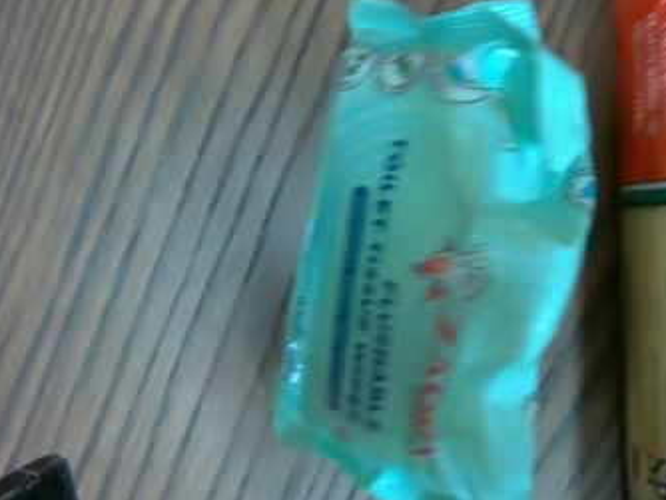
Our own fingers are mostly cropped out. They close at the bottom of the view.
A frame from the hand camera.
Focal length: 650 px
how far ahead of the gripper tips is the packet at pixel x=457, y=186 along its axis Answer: approximately 4.8 cm
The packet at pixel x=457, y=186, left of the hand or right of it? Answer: right
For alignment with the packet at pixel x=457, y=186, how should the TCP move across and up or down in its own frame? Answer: right by 1.4 cm; up by 3.1 cm
